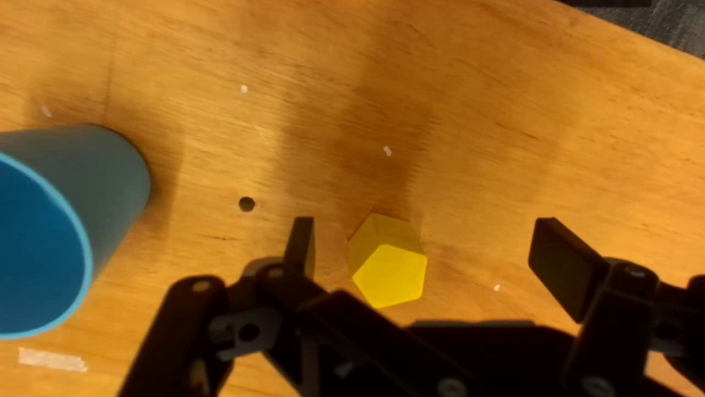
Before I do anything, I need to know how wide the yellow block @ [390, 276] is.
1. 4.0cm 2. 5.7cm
1.
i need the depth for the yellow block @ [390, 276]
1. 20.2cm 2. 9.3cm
1.
